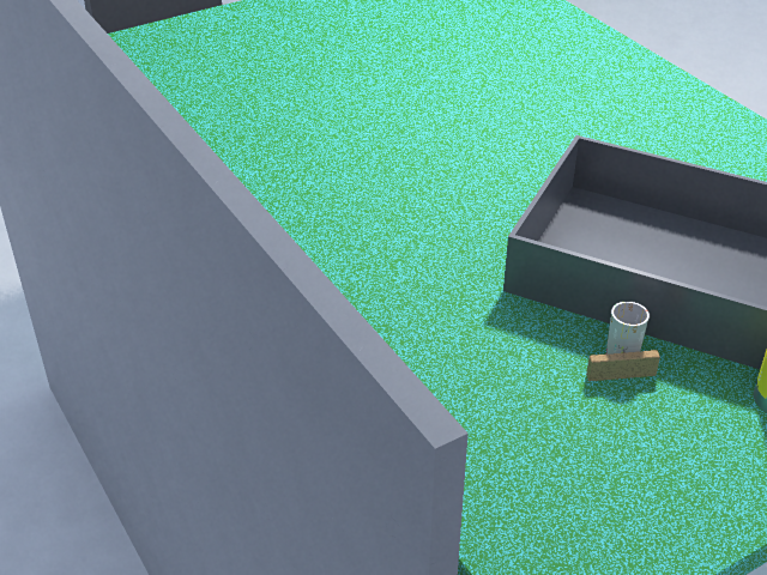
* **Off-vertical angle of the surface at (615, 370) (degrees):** 0°
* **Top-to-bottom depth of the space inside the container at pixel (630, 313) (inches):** 2in
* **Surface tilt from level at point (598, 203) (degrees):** 0°
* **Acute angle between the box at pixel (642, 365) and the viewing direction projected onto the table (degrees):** 83°
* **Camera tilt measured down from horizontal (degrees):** 40°
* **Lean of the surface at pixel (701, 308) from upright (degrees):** 0°
